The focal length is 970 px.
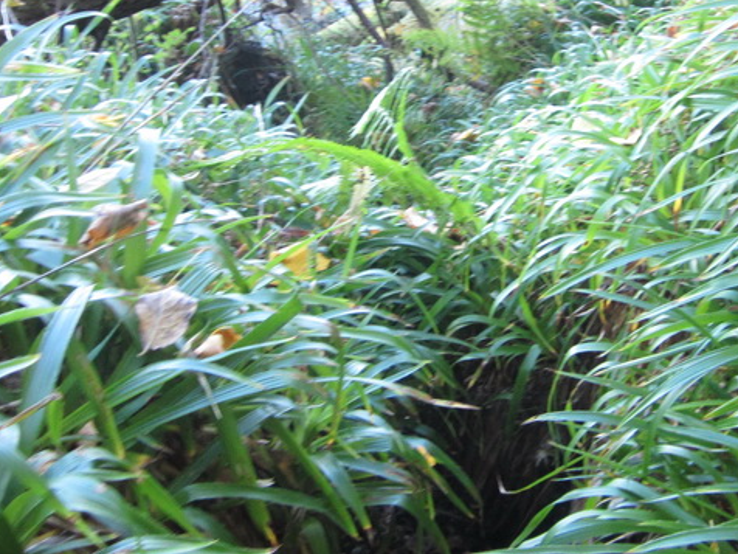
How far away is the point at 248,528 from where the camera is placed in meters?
1.59

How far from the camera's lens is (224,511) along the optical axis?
155cm

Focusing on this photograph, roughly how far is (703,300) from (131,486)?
94 centimetres

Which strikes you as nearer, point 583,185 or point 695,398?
point 695,398

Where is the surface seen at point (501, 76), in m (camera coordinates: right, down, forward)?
(0.65, -0.98, 4.62)

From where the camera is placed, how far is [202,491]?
145 cm

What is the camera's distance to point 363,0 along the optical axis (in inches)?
283

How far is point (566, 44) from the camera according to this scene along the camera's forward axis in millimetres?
4397

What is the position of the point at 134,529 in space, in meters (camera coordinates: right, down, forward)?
(-0.28, 0.30, 1.23)

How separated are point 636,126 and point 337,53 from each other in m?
3.64

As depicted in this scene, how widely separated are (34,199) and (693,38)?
1489 millimetres

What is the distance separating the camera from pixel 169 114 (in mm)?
2819

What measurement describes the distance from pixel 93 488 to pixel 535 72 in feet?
10.8

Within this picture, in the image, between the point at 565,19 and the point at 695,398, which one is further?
the point at 565,19

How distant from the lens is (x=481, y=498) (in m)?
2.18

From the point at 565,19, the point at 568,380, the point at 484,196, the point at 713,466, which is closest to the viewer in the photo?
the point at 713,466

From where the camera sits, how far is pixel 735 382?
157 cm

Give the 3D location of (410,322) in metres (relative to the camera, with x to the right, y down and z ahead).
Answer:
(0.10, 0.10, 2.29)

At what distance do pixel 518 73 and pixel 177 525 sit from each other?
3557 mm

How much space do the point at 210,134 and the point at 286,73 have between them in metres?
2.76

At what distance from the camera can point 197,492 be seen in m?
1.45

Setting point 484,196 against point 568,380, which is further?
point 484,196

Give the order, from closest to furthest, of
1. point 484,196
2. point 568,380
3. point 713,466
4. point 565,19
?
point 713,466, point 568,380, point 484,196, point 565,19
